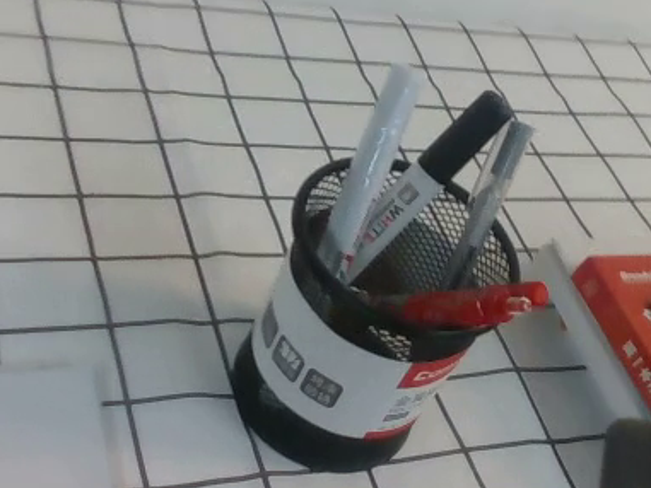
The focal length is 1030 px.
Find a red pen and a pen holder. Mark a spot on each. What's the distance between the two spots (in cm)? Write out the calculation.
Red pen: pixel (479, 306), depth: about 36.4 cm
Pen holder: pixel (335, 376), depth: about 38.1 cm
Offset across the image: about 5.6 cm
Depth offset = 38.1 - 36.4 = 1.7 cm
Total distance = sqrt(offset across the image^2 + depth offset^2) = sqrt(5.6^2 + 1.7^2) = 5.9 cm
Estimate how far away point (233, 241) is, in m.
0.50
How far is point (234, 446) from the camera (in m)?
0.42
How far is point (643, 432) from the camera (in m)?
0.11
